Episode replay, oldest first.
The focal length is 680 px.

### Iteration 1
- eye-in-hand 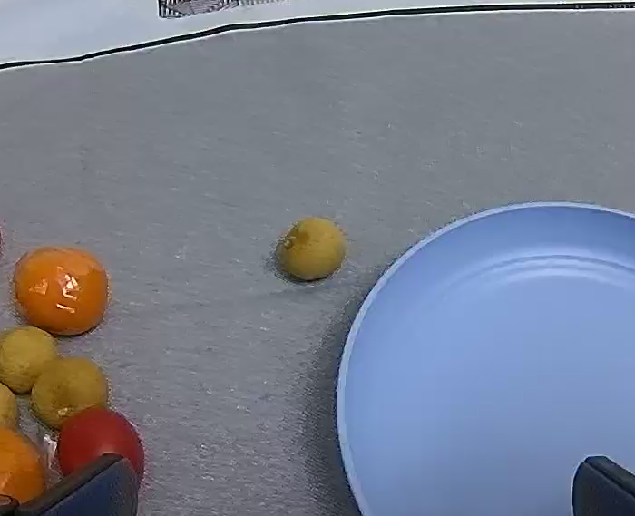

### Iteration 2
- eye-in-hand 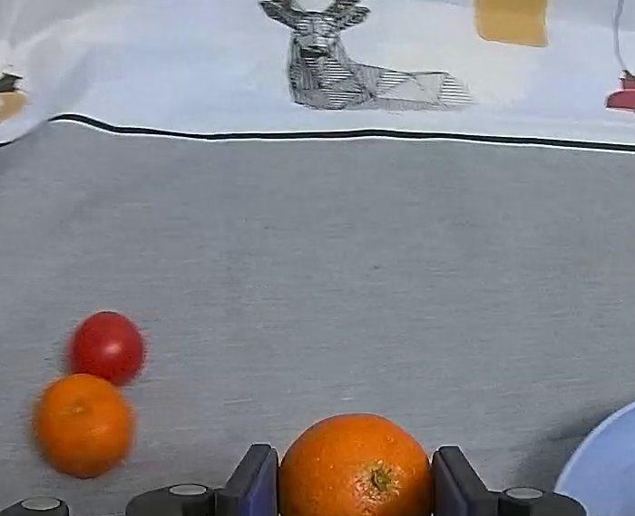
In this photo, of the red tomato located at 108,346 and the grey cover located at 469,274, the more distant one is the grey cover.
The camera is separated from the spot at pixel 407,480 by 13.7 centimetres.
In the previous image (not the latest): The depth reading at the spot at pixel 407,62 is 39.6 centimetres.
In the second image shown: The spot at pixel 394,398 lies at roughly 28.7 centimetres from the camera.
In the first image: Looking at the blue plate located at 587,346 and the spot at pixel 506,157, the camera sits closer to the blue plate located at 587,346.
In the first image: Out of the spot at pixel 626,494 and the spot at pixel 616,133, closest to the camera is the spot at pixel 626,494.
